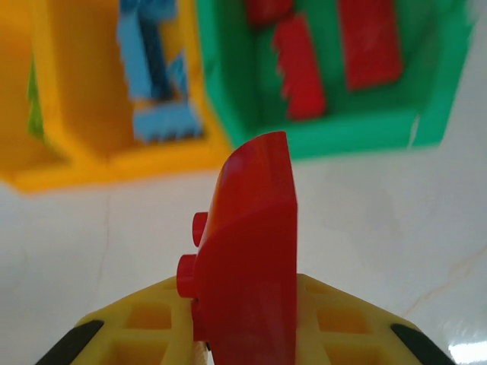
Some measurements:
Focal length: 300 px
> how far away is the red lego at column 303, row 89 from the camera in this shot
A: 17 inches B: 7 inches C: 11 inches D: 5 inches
B
